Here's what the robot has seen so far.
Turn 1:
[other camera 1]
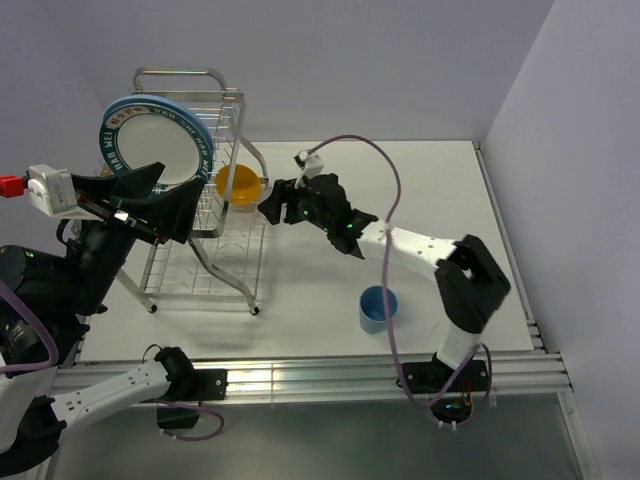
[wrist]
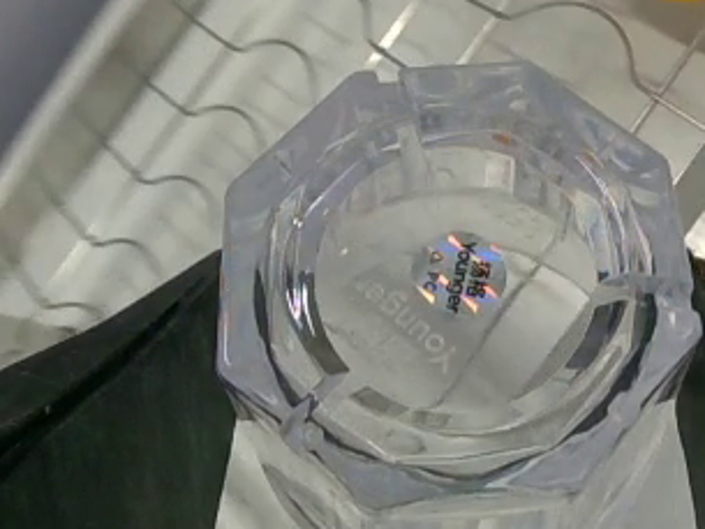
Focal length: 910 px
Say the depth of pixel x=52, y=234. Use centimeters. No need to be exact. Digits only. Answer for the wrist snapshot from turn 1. 56
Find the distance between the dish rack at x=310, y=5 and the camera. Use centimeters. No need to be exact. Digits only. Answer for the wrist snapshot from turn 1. 49
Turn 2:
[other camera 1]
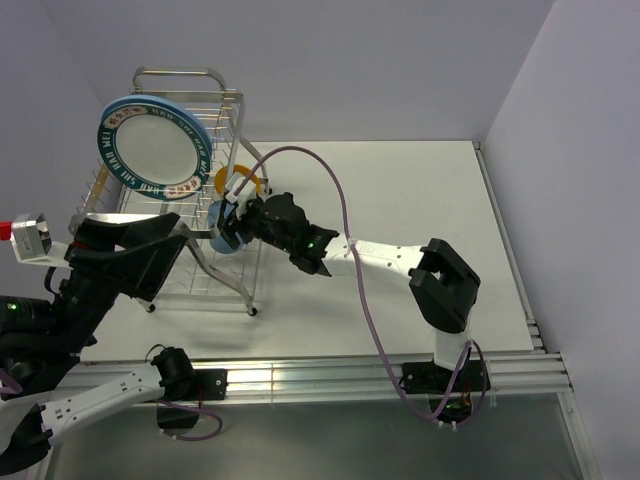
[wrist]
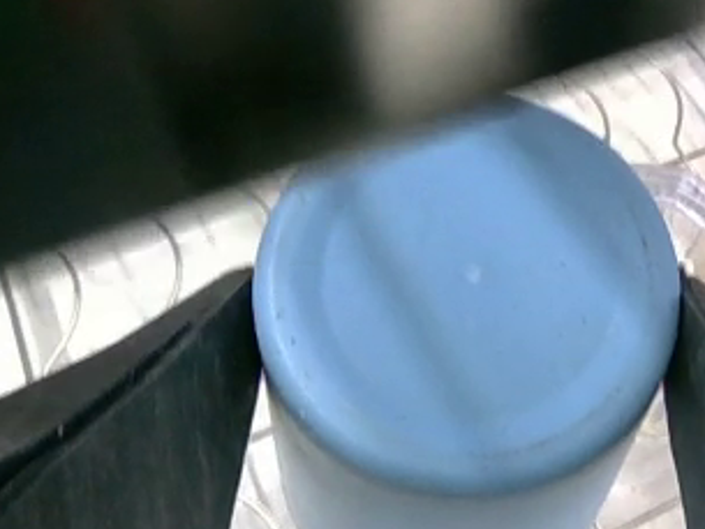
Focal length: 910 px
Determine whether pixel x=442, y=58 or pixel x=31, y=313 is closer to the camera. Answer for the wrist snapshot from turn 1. pixel x=442, y=58
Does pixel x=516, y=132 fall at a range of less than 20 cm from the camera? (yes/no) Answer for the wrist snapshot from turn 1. Yes.
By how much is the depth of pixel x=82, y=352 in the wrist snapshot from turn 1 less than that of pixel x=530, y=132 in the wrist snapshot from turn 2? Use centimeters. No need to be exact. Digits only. 3
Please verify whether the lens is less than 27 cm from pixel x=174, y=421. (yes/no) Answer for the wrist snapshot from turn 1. Yes.
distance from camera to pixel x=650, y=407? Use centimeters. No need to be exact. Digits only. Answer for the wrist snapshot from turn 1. 11
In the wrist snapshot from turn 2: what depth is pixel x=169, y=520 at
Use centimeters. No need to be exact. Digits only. 11
